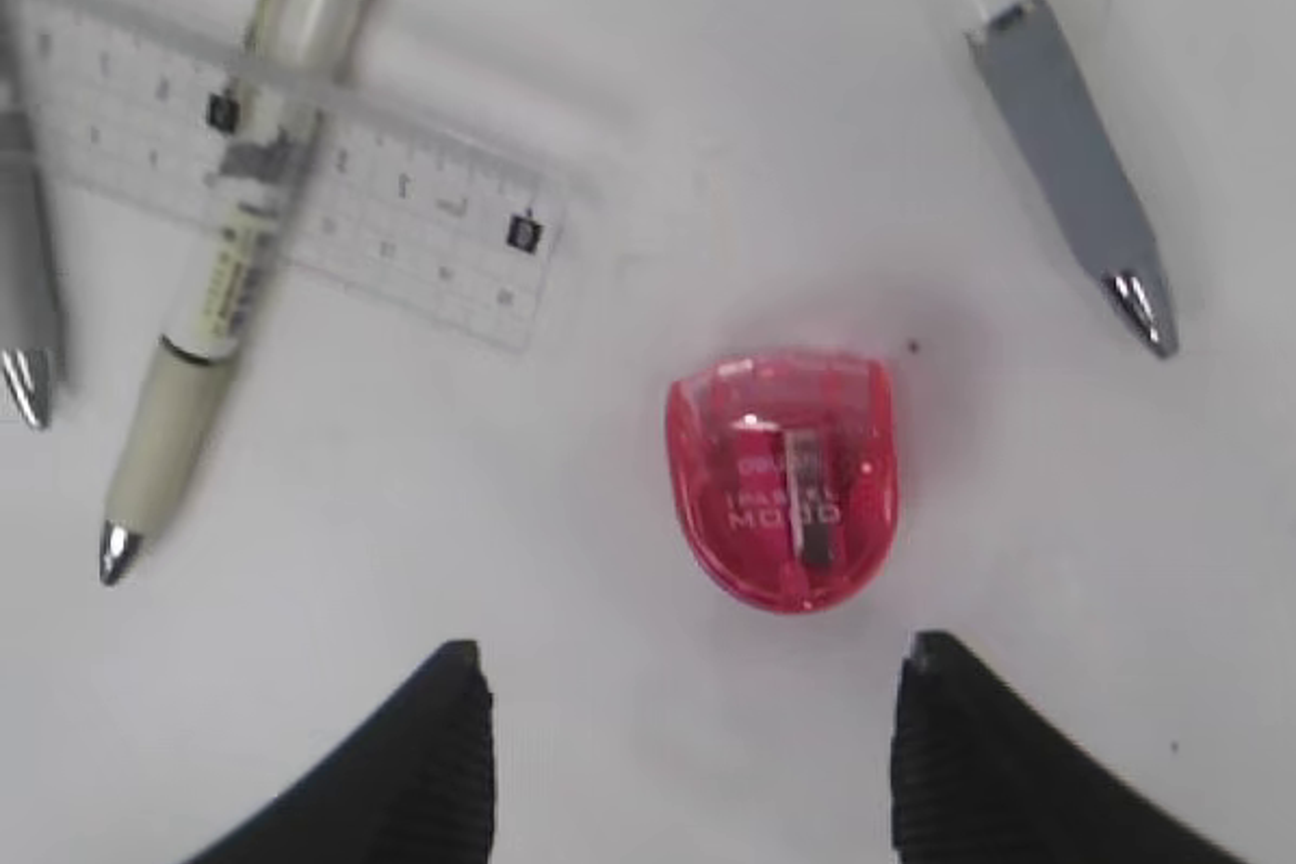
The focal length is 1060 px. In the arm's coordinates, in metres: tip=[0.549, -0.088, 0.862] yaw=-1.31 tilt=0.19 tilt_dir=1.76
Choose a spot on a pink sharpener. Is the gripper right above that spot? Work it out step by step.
Pink sharpener: at (785, 479)
Where the gripper would land: (745, 471)
Error right in the image ≈ 0.006 m
Error up in the image ≈ -0.001 m
Image right, in the arm's axes = (cos(yaw), sin(yaw)) = (cos(-1.31), sin(-1.31)) = (0.258, -0.966)
Image up, in the arm's axes = (-sin(yaw), cos(yaw)) = (0.966, 0.258)
Move = error right · image right + error up · image up = 0.006 · (0.258, -0.966) + (-0.001) · (0.966, 0.258) = (0.001, -0.006) m
Goal = tip + move = (0.549, -0.088) + (0.001, -0.006) = (0.550, -0.094) m
Distance to move = √(0.001² + (-0.006)²) = 0.006 m
Lined up (within 0.02 m)? 0.006 < 0.02, so yes
